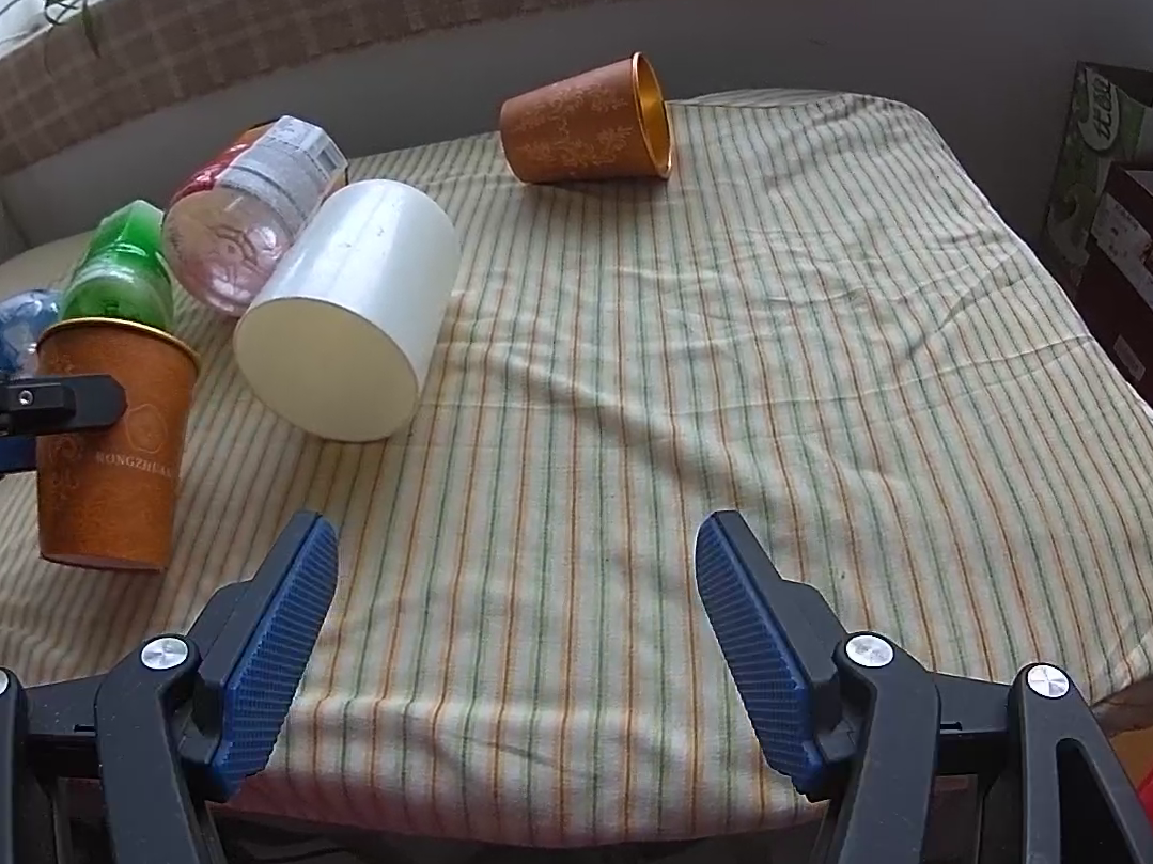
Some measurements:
Query: How big is the white cup at pixel column 337, row 336 along its longest side (cm)?
Result: 10.8 centimetres
Query: The striped cloth at pixel column 811, row 336 or the brown patterned paper cup at pixel column 105, row 486, farther from camera?
Result: the striped cloth
Query: How far away from the viewer does the white cup at pixel column 337, row 336 sit (cm)?
Result: 22.0 centimetres
